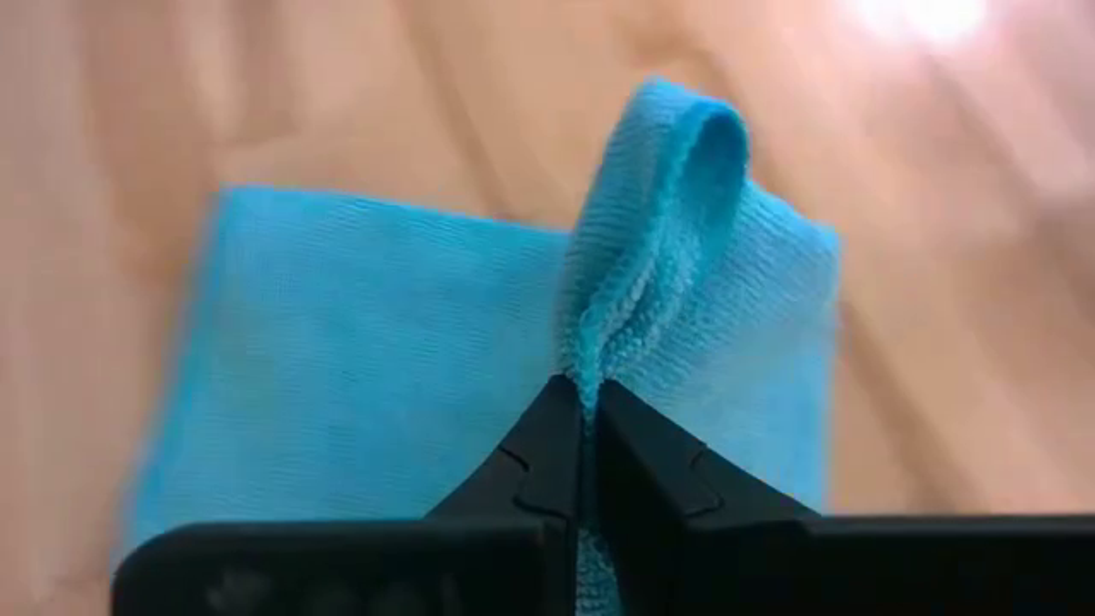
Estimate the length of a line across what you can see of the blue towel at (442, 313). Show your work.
Physical span: about 24.7 cm
Edge pixels: (184, 331), (836, 286)
Apparent span = sqrt((836 - 184)^2 + (331 - 286)^2) = 654 px
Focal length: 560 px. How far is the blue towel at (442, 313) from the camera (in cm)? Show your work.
Distance from the camera = focal length * physical span / apparent span = 560 * 24.7 / 654 = 21.1 cm
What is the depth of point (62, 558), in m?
0.183
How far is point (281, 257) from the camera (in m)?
0.213
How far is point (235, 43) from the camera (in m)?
0.239
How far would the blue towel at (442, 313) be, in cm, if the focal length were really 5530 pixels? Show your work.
Distance from the camera = focal length * physical span / apparent span = 5530 * 24.7 / 654 = 208.9 cm
